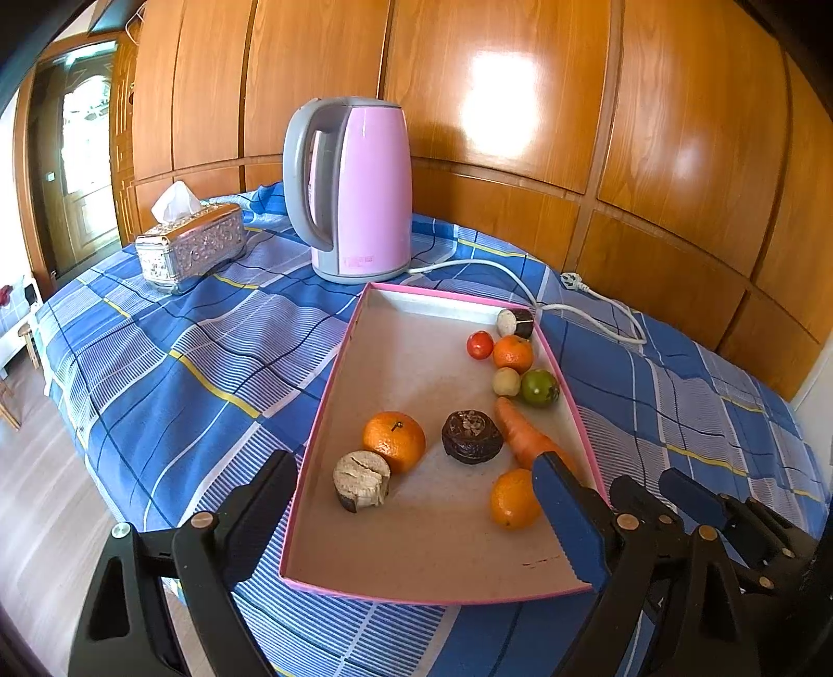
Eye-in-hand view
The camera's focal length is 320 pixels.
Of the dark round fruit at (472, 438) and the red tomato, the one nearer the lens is the dark round fruit.
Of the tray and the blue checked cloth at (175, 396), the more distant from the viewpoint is the blue checked cloth.
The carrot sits 8.0 inches from the camera.
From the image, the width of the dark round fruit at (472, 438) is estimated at 1.6 inches.
